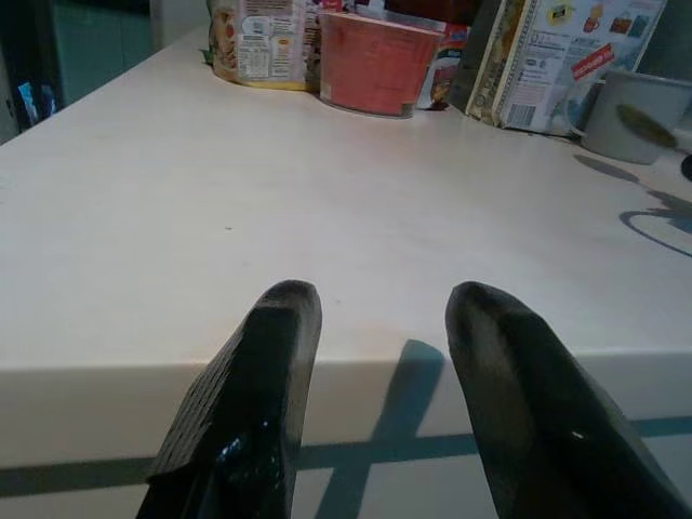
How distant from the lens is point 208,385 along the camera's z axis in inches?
2.67

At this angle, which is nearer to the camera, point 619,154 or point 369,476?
point 369,476

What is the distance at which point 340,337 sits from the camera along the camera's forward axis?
0.412 ft

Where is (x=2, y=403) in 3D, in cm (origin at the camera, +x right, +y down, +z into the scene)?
(-7.7, 3.2, 9.7)

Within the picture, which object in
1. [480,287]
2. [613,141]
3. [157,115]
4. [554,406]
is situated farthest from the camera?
[613,141]

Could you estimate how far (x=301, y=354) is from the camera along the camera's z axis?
79mm

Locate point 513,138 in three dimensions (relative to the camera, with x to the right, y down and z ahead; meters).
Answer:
(0.176, -0.130, 0.472)

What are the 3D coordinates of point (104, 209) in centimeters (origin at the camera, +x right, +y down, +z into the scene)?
(-9.7, -2.0, 17.3)

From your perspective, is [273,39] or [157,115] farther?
[273,39]

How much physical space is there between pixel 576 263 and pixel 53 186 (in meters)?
0.234

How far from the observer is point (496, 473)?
75mm

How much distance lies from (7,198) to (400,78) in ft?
1.170

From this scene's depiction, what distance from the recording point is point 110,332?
11.2 centimetres

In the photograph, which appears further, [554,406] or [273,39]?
[273,39]

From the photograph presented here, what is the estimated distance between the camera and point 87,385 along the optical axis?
0.101 metres

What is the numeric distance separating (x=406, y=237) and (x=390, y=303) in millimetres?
57

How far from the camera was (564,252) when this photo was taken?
213 millimetres

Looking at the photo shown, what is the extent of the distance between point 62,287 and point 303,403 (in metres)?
0.087

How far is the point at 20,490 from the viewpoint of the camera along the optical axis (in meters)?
0.112

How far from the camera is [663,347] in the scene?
15.0 centimetres

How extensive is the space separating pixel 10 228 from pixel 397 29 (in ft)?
1.183

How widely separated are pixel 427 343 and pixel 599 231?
0.568 feet

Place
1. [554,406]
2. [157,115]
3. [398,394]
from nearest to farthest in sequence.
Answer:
[554,406] → [398,394] → [157,115]
